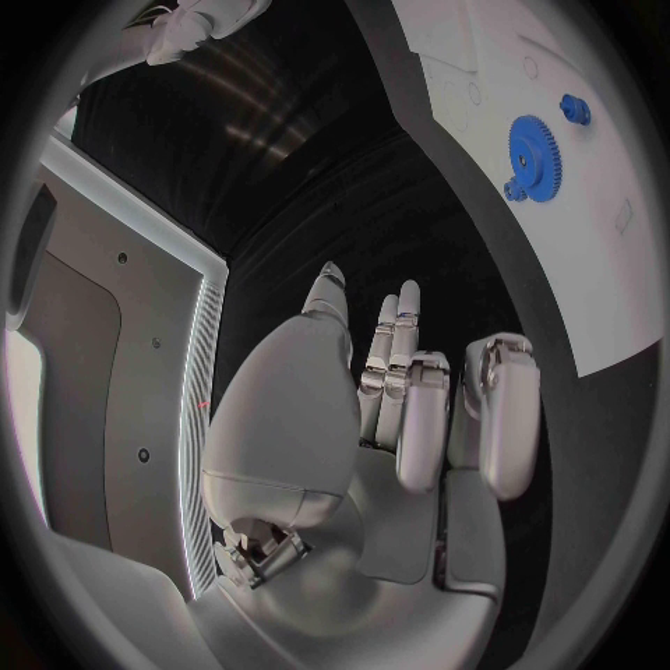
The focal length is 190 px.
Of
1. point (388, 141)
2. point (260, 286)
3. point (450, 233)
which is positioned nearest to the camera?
point (450, 233)

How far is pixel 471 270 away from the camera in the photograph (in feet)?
1.550

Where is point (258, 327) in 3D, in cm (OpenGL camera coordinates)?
(-42.9, 3.7, -98.2)

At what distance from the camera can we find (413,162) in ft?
2.163

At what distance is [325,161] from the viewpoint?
0.928 meters

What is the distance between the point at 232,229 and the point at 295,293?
0.883 m

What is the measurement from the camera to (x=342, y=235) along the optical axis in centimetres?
78.5

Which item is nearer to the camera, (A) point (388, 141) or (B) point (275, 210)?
(A) point (388, 141)

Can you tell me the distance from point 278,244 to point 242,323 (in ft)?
1.473

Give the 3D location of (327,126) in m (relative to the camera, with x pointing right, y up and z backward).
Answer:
(-0.053, 0.900, -0.774)

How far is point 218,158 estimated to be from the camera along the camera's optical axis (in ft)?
2.734

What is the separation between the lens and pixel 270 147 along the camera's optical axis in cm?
84.3

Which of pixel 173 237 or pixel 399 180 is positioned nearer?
pixel 399 180

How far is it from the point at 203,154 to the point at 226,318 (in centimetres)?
92.9

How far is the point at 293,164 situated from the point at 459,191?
102.8cm

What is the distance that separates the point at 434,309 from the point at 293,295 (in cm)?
62.0

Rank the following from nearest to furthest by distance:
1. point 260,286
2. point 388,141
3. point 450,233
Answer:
point 450,233
point 388,141
point 260,286

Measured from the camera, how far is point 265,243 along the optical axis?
115.2 centimetres

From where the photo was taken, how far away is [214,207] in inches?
42.72

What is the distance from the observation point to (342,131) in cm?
79.7

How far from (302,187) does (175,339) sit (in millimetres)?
1201

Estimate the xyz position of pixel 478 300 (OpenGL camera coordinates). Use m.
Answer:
(0.403, 0.080, -0.448)

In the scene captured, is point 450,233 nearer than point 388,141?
Yes
